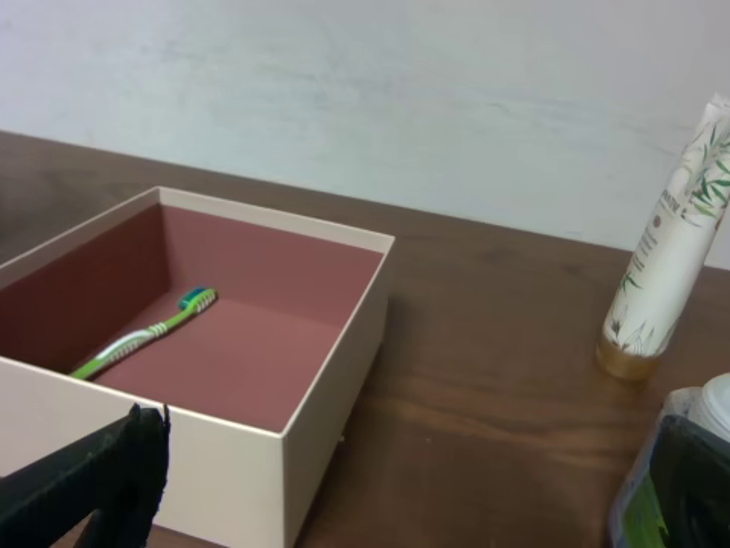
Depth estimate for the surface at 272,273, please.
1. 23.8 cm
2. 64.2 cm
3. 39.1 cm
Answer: 3
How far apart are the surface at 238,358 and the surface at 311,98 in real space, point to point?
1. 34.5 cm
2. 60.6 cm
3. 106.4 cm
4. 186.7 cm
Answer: 1
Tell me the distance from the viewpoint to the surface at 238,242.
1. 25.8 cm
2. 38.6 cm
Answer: 2
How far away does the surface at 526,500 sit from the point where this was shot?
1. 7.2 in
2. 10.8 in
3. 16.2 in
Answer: 2
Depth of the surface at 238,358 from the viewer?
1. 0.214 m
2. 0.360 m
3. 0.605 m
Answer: 2
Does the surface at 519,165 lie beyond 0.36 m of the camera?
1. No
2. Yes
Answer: 2
